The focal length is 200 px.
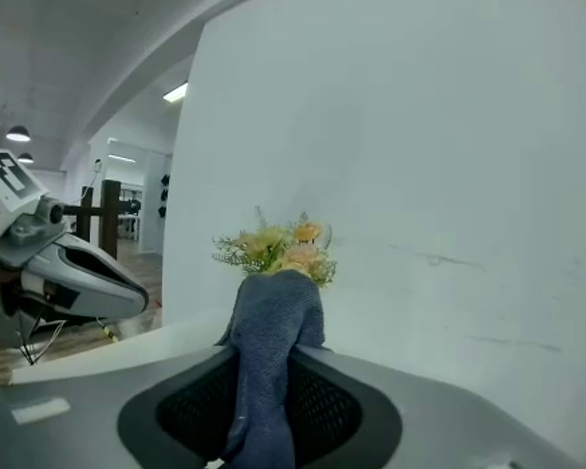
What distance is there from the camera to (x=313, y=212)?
20.42 inches

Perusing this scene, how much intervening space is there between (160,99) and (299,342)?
15.685 ft

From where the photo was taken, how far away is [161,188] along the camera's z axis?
412.3cm

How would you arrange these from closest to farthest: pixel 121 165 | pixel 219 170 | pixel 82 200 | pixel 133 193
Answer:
pixel 219 170
pixel 82 200
pixel 121 165
pixel 133 193

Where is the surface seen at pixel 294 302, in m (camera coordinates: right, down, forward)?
(0.001, 0.037, 0.107)

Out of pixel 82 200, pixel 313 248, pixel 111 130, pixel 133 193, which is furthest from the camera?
pixel 133 193

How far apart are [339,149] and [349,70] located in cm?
24.2

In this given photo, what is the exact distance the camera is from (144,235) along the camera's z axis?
3921mm

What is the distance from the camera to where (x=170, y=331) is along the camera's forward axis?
16.42 inches

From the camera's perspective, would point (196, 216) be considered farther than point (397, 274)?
Yes

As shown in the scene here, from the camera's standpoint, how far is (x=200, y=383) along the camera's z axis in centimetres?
5.9

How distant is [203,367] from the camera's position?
0.066 metres

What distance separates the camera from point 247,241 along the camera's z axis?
303 mm

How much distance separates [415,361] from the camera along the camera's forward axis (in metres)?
0.391

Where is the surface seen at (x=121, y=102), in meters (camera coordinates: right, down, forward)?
(-1.719, -1.436, 1.464)

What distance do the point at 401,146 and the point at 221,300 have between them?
2.241ft

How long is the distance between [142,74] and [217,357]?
206.1 cm

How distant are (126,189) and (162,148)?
4.206 ft

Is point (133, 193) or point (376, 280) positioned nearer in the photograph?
point (376, 280)

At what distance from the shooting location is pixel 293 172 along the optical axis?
0.545m

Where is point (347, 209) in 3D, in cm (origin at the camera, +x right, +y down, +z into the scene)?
(13.1, -5.9, 48.2)

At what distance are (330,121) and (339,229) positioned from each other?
0.935 feet

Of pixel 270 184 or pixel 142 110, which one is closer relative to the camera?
pixel 270 184
